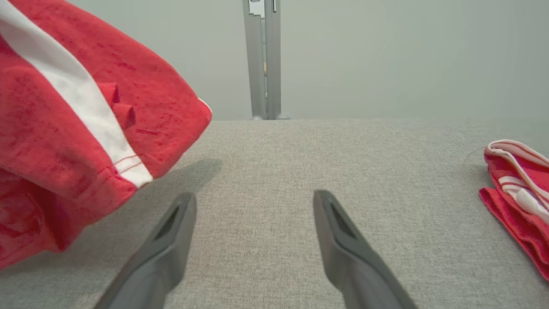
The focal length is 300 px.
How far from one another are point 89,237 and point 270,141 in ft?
0.72

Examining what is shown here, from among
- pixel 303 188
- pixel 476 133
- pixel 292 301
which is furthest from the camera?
pixel 476 133

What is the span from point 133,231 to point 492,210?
29.4 cm

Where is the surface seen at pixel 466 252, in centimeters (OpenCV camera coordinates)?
(13.6, 7.0, 21.9)

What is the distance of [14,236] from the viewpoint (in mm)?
175

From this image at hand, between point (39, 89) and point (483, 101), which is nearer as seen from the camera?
point (39, 89)

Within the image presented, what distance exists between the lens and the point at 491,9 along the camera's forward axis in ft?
2.09

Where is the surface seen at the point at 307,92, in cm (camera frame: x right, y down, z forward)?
(7.7, -14.8, 73.5)

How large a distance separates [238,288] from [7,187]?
0.15 metres

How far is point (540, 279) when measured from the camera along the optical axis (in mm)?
201

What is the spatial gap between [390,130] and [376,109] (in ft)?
1.23

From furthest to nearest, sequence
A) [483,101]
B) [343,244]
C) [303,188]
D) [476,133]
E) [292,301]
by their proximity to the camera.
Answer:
[483,101], [476,133], [303,188], [292,301], [343,244]

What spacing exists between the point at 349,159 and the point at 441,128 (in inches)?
6.23

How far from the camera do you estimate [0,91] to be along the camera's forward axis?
0.419 feet

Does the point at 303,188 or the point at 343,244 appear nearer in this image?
the point at 343,244

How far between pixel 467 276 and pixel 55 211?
0.28 m

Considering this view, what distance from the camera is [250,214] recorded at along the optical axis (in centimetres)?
24.7

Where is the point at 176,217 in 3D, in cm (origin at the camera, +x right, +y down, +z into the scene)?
(-3.0, 2.0, 8.9)

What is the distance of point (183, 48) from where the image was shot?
675 mm

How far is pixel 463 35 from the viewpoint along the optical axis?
66.1cm

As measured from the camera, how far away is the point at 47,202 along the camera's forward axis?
0.18 metres

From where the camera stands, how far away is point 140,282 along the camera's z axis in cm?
6.5

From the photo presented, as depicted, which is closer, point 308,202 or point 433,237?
point 433,237
